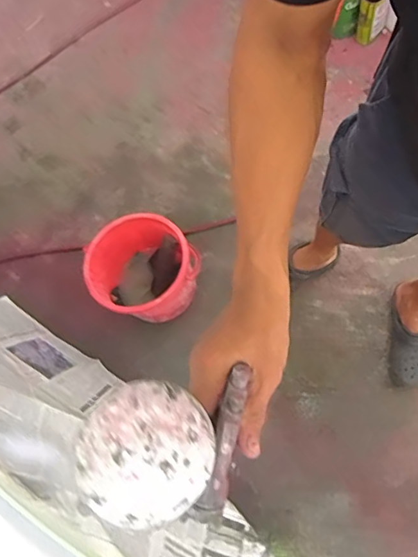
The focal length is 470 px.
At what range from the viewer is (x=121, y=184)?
4.870 feet

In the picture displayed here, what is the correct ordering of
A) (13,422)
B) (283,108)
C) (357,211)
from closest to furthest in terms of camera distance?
(283,108)
(13,422)
(357,211)

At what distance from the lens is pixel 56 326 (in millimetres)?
1331

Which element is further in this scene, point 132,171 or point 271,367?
point 132,171

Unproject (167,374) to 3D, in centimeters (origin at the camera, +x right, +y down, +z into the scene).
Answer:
(-9.2, 23.2, 122.3)

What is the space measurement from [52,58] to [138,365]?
1.161m

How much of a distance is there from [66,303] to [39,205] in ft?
1.181

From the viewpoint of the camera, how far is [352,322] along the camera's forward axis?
120.9cm

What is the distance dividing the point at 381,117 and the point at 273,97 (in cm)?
23.1

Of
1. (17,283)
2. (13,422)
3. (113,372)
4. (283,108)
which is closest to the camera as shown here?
(283,108)

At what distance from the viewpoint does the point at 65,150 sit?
159.0cm

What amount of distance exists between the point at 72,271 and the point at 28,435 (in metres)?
0.814

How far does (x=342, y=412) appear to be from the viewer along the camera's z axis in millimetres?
1163

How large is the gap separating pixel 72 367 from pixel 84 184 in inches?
25.30

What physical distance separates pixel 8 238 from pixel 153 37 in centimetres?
86.2

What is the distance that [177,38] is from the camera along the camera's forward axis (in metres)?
1.669

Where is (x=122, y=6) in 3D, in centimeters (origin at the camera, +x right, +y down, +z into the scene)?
(-31.7, -102.9, 177.1)

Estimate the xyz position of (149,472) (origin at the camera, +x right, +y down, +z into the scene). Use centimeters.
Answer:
(-3.1, 10.9, 28.7)

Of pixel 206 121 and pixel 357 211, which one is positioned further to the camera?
pixel 206 121

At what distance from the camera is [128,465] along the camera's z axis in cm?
28.7

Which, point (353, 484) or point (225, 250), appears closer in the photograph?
point (353, 484)

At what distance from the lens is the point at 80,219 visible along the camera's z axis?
4.844 ft

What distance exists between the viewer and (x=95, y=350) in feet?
4.178
